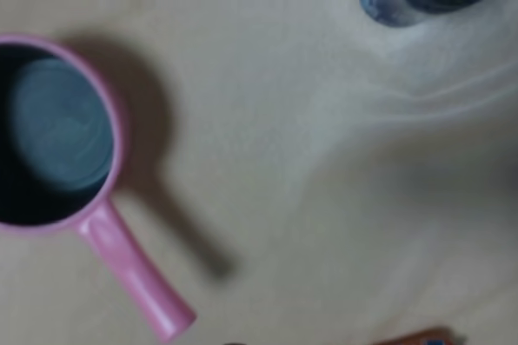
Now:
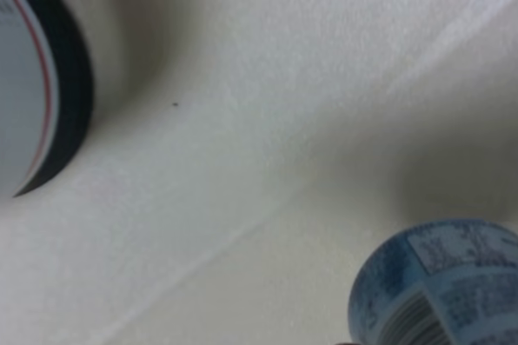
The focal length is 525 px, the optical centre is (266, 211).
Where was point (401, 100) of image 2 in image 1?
out of view
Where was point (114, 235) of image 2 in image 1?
out of view
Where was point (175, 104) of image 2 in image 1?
out of view
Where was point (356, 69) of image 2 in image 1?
out of view
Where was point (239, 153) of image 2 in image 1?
out of view
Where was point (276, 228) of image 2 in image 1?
out of view
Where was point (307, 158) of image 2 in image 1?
out of view
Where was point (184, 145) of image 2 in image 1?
out of view
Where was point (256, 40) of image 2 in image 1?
out of view
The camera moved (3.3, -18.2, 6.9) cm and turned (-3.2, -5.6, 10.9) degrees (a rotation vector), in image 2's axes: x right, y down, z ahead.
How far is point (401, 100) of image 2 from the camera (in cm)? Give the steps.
Match in image 1: out of view, so can't triangulate
Depth by eye ≈ 18.6 cm
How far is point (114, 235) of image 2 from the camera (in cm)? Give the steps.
Match in image 1: out of view, so can't triangulate
Depth by eye ≈ 19.8 cm
